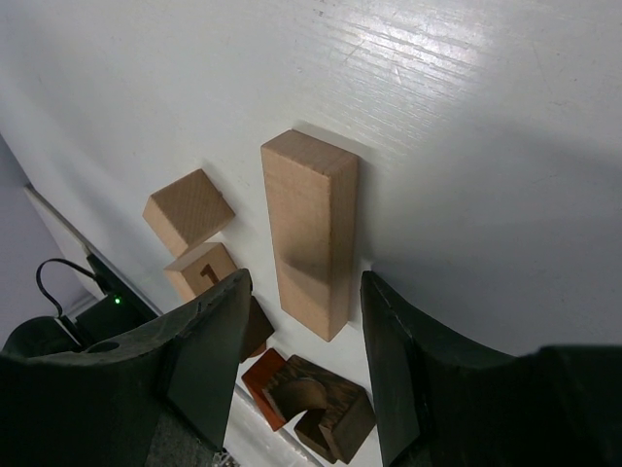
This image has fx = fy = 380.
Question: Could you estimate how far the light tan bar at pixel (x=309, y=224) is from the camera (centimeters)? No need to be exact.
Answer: 13 cm

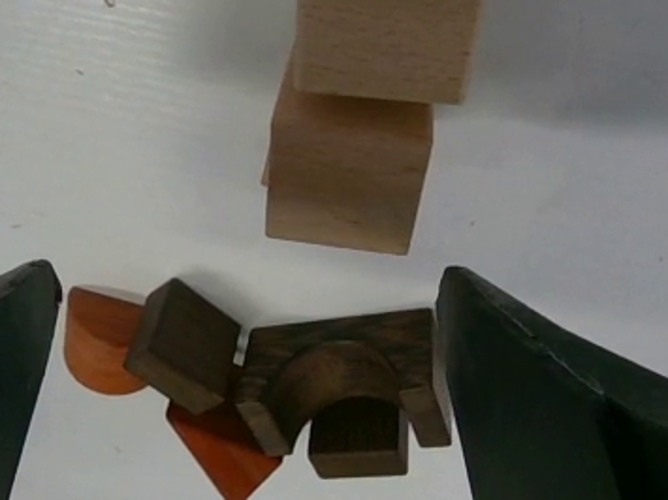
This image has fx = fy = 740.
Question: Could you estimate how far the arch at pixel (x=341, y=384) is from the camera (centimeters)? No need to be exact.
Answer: 24 cm

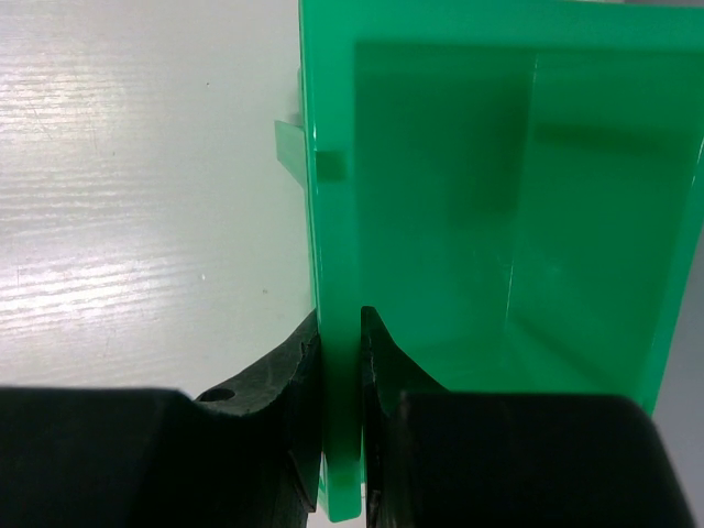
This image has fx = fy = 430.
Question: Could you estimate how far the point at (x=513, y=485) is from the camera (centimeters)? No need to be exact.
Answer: 3 cm

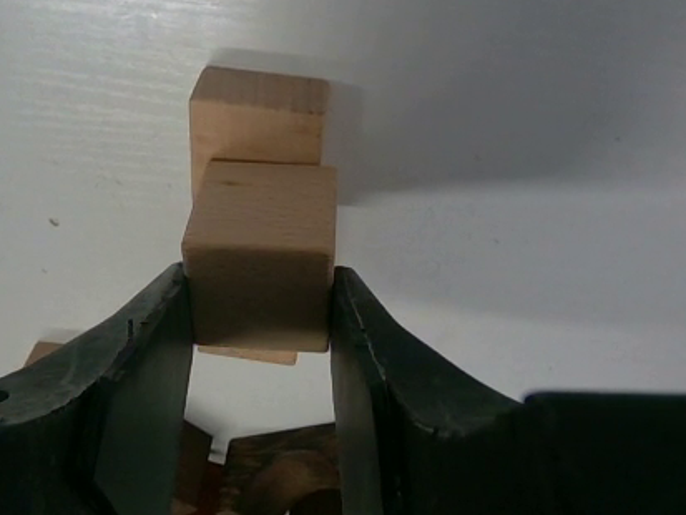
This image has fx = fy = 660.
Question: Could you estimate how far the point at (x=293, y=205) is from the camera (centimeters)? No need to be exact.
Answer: 13 cm

